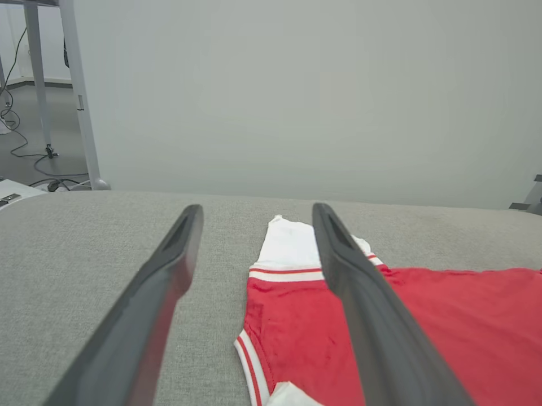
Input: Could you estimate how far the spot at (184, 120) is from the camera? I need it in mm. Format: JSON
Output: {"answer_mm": 509}
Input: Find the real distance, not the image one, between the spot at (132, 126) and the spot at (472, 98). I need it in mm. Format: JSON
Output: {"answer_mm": 695}
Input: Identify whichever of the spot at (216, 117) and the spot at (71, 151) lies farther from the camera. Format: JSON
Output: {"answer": "spot at (71, 151)"}
